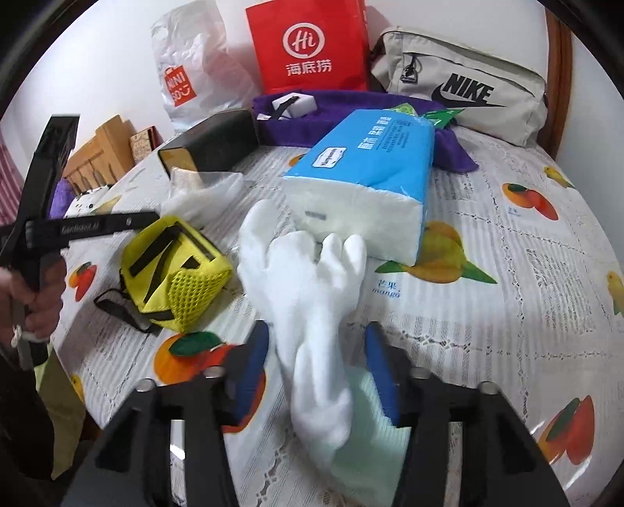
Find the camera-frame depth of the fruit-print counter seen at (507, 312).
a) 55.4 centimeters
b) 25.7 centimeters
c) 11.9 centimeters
c) 11.9 centimeters
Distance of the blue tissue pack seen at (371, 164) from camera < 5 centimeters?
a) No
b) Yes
a) No
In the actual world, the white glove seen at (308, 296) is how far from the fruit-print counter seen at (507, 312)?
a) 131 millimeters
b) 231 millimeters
a) 131 millimeters
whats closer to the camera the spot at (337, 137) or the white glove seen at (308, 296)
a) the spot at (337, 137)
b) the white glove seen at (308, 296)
b) the white glove seen at (308, 296)
